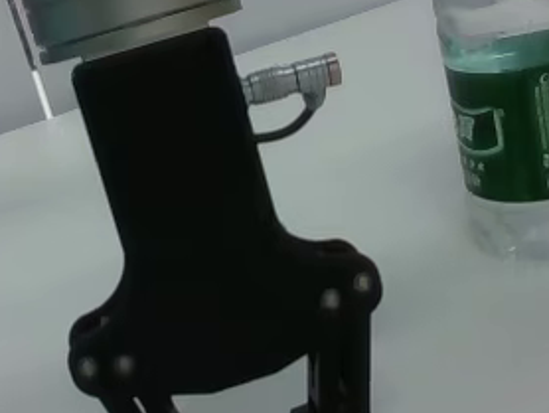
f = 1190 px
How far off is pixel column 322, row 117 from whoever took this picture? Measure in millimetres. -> The depth is 690 millimetres.
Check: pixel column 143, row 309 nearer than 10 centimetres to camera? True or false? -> false
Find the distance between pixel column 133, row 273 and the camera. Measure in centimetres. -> I'd say 31 centimetres.
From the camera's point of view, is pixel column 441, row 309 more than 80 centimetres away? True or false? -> false
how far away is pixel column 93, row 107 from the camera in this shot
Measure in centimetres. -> Around 29 centimetres.
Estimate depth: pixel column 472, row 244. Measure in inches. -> The camera is 20 inches from pixel column 472, row 244.
